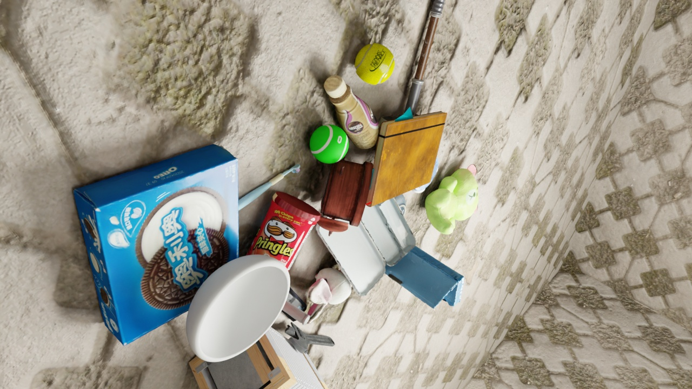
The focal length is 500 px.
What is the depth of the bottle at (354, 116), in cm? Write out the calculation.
Opposite edges: (327, 78), (375, 145)
Real size ~ 14.0 cm
Size in pixels = sqrt((375 - 327)**2 + (145 - 78)**2) = 82 px
Depth = focal length * real size / size in pixels = 500 * 14.0 / 82 = 85.4 cm
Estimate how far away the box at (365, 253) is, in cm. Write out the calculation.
Opposite edges: (317, 225), (363, 295)
Real size ~ 17.5 cm
Size in pixels = sqrt((363 - 317)**2 + (295 - 225)**2) = 84 px
Depth = focal length * real size / size in pixels = 500 * 17.5 / 84 = 104.2 cm
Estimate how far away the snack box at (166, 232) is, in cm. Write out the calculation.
Opposite edges: (89, 265), (238, 215)
Real size ~ 21.6 cm
Size in pixels = sqrt((238 - 89)**2 + (265 - 215)**2) = 157 px
Depth = focal length * real size / size in pixels = 500 * 21.6 / 157 = 68.8 cm
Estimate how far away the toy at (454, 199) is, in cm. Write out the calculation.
Opposite edges: (426, 214), (476, 169)
Real size ~ 17.5 cm
Size in pixels = sqrt((476 - 426)**2 + (214 - 169)**2) = 67 px
Depth = focal length * real size / size in pixels = 500 * 17.5 / 67 = 130.6 cm
